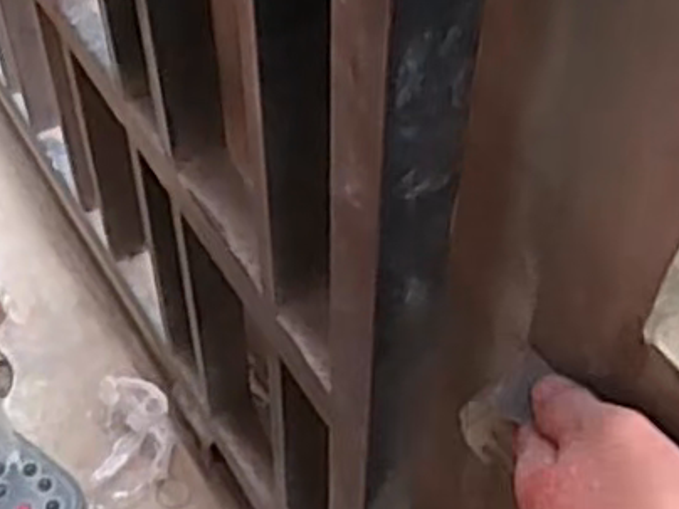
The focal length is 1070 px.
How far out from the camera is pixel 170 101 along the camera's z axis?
1.858ft

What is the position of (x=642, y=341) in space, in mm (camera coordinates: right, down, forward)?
(108, 31, 392)

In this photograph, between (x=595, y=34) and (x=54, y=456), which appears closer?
(x=595, y=34)

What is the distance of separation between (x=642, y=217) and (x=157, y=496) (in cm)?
67.5

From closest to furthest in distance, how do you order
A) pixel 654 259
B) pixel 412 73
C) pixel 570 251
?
pixel 412 73, pixel 654 259, pixel 570 251

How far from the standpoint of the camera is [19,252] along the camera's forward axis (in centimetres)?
111.4

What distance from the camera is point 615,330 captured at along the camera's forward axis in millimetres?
405

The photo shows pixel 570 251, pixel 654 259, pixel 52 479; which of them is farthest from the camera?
pixel 52 479

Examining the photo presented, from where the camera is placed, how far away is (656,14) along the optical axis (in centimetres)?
31.0

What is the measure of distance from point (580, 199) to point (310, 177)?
105 mm

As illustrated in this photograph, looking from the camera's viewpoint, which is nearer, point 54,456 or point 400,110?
point 400,110

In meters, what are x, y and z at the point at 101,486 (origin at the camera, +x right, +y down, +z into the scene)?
(-0.208, 0.202, 0.938)

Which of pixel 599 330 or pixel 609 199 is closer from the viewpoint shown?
pixel 609 199

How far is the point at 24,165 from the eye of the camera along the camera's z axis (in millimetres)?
1188

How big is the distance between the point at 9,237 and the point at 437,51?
892mm

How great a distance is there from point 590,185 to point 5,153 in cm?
95.5

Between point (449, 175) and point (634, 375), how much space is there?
0.105 meters

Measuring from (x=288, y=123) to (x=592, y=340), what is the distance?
14.6 centimetres

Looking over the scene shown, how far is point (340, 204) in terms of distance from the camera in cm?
40.5

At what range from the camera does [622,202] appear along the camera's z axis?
1.188 feet

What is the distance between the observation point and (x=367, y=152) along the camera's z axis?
359 millimetres

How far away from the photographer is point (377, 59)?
32.2 centimetres

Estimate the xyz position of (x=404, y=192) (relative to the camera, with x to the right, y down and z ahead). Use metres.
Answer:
(0.022, -0.021, 0.369)
